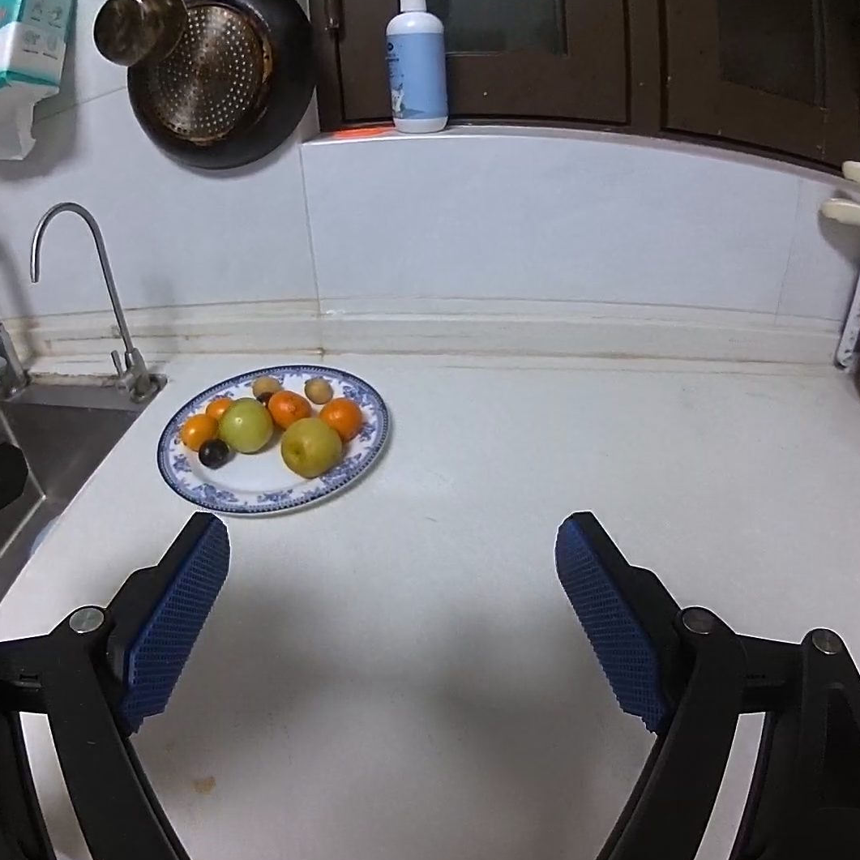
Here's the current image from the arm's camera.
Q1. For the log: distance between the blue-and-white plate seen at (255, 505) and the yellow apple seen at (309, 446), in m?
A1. 0.063

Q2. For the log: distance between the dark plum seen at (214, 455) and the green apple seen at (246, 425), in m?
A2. 0.040

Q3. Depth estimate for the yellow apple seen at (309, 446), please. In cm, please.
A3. 38.7

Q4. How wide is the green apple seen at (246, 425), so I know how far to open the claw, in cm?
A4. 4.7

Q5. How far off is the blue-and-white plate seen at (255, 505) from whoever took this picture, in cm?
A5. 36.9

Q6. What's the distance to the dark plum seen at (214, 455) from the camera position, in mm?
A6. 415

